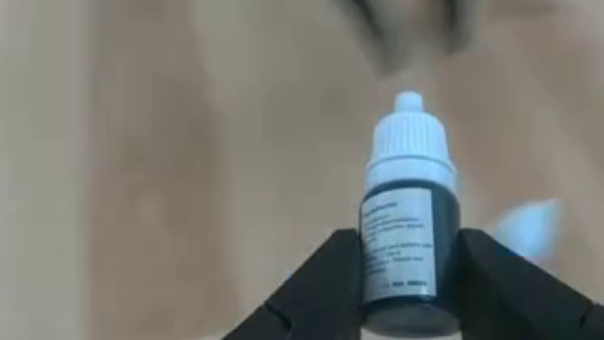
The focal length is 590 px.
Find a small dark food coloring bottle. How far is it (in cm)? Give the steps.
Position in the image: (408, 228)
Opposite edges: (361, 214), (459, 214)
Span in the image = 459 − 361 = 98 px
Real span ≈ 1.7 cm
Depth = focal length × real span / span in the image = 590 × 1.7 / 98 = 10.2 cm
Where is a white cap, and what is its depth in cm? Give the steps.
Position in the image: (412, 155)
Opposite edges: (374, 141), (447, 142)
Span in the image = √((447 − 374)² + (142 − 141)²) = 73 px
Real span ≈ 1.4 cm
Depth = focal length × real span / span in the image = 590 × 1.4 / 73 = 11.3 cm
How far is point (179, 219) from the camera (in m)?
0.195
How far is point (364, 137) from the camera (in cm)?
21.9
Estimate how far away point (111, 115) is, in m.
0.219
